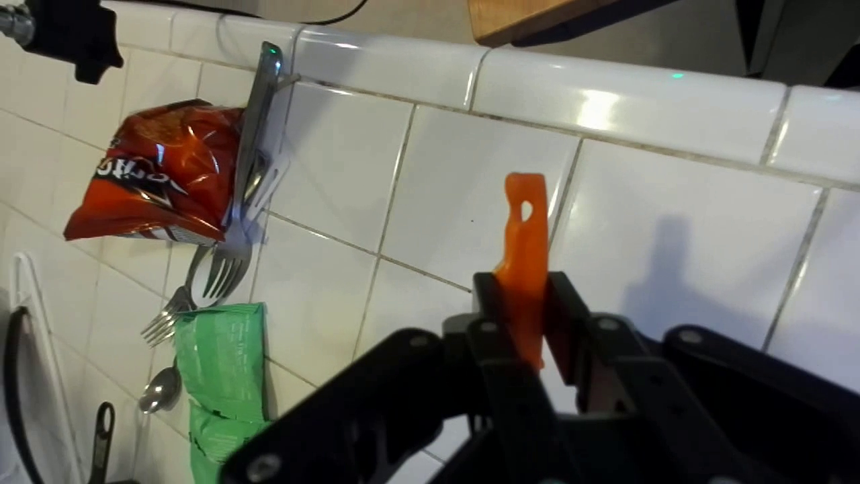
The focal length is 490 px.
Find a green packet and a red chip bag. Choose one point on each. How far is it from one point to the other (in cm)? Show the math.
Green packet: pixel (219, 331), depth ~ 39.8 cm
Red chip bag: pixel (159, 190), depth ~ 37.4 cm
Offset across the image ~ 11.7 cm
Depth offset = 39.8 - 37.4 = 2.4 cm
Total distance = sqrt(offset across the image**2 + depth offset**2) = sqrt(11.7**2 + 2.4**2) = 11.9 cm
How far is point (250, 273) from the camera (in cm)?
40.5
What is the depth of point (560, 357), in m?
0.15
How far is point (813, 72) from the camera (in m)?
0.74
